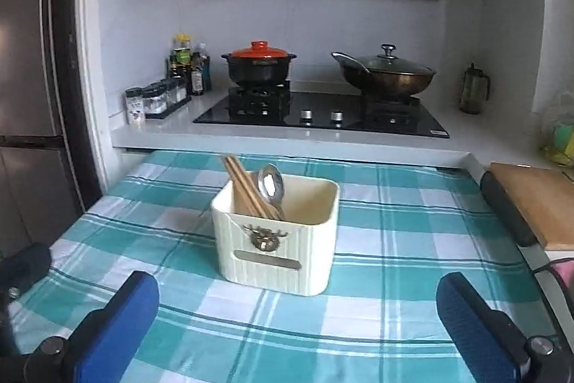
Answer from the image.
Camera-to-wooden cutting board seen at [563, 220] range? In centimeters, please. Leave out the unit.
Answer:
47.0
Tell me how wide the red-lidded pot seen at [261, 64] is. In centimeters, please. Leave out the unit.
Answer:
20.2
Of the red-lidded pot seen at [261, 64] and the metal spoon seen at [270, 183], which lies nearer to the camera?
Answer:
metal spoon
